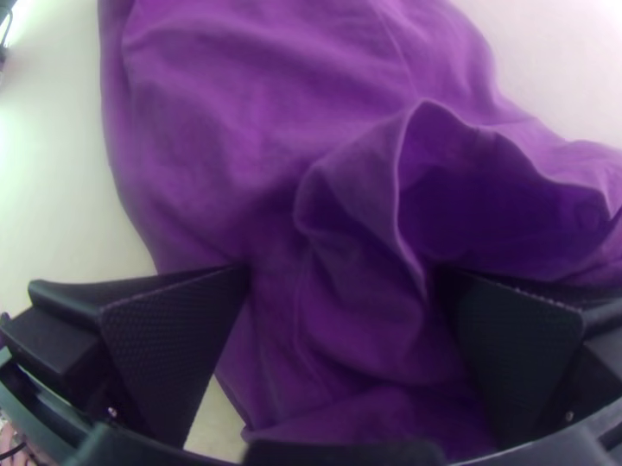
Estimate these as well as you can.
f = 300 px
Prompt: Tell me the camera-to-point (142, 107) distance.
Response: From the viewpoint of this photo, point (142, 107) is 0.097 m away.

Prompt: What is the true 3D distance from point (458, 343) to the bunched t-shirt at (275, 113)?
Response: The distance of point (458, 343) from the bunched t-shirt at (275, 113) is about 0.094 m.

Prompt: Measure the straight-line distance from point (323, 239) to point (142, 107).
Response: As the crow flies, point (323, 239) to point (142, 107) is 0.089 m.

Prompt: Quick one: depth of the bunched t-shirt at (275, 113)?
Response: The camera is separated from the bunched t-shirt at (275, 113) by 0.088 m.

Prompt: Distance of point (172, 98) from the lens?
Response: Relative to the camera, point (172, 98) sits at a depth of 0.091 m.

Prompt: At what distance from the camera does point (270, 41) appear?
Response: Seen from the camera, point (270, 41) lies at a depth of 0.084 m.

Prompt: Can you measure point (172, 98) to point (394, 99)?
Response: A straight line from point (172, 98) to point (394, 99) would be 0.078 m long.

